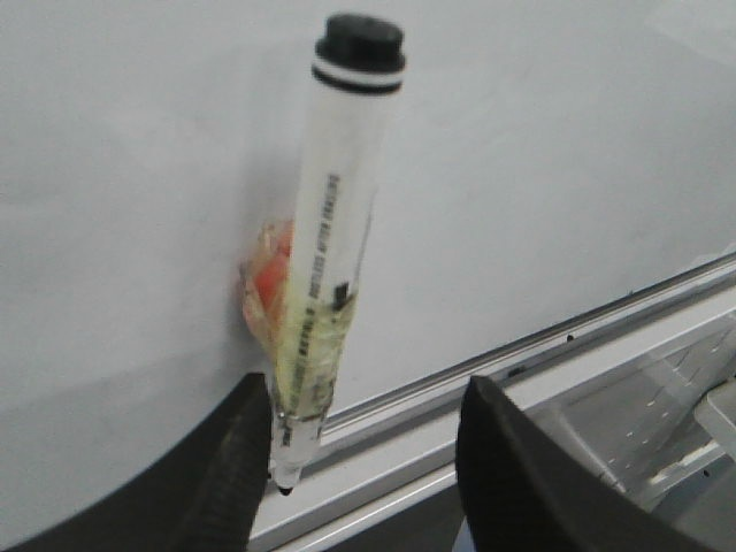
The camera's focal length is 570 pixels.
Could you tell me the side and height adjustment to line the gripper up with the black cap seen at 361,43?
=> You'd go 0.001 meters to the left and 0.071 meters up.
